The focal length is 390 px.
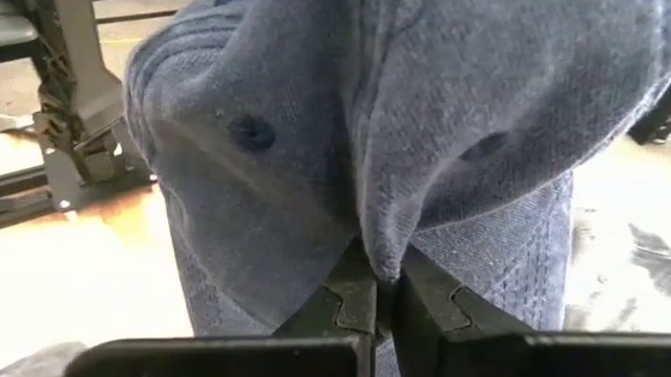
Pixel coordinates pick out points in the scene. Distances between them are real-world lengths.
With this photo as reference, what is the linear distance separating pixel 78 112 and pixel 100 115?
0.026 metres

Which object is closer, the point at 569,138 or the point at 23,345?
the point at 569,138

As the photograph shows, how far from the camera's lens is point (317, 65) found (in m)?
0.092

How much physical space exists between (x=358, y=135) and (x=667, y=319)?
0.297 metres

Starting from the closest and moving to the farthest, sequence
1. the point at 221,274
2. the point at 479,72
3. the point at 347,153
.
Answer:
1. the point at 479,72
2. the point at 347,153
3. the point at 221,274

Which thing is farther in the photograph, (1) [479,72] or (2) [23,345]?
(2) [23,345]

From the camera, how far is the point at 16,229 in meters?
0.485

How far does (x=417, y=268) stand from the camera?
8.2cm

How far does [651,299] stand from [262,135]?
306 millimetres

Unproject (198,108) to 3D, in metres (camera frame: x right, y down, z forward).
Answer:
(-0.034, -0.020, 0.099)

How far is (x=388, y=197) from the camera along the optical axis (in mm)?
86

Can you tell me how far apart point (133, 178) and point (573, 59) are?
1.861ft

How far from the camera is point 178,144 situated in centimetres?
10.9

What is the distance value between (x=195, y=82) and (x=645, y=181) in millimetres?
2619

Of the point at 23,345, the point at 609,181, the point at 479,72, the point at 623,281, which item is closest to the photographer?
the point at 479,72

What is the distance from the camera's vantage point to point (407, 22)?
3.00 inches

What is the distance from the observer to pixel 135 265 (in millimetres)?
472

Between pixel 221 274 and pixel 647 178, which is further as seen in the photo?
pixel 647 178

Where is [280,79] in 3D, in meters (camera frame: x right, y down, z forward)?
(-0.013, -0.027, 0.095)

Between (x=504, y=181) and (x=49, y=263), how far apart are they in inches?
21.01

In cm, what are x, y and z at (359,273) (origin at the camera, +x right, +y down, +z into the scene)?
(0.5, 1.7, 8.0)

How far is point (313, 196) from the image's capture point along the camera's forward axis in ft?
0.344

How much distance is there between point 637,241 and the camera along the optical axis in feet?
0.947
